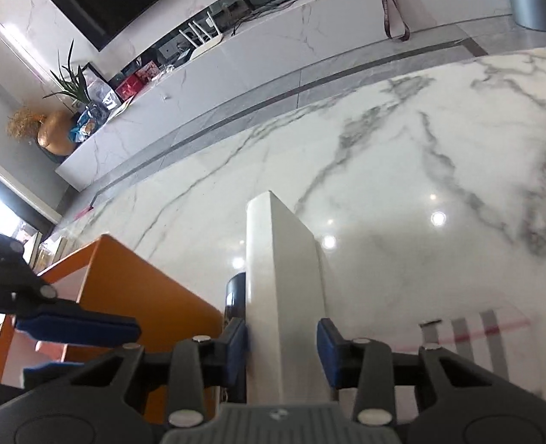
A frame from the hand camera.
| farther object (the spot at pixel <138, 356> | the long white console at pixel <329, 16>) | the long white console at pixel <329, 16> |
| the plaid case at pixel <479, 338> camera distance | 14 centimeters |
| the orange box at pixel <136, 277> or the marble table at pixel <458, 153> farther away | the marble table |
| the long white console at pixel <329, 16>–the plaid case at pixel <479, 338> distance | 143 centimeters |
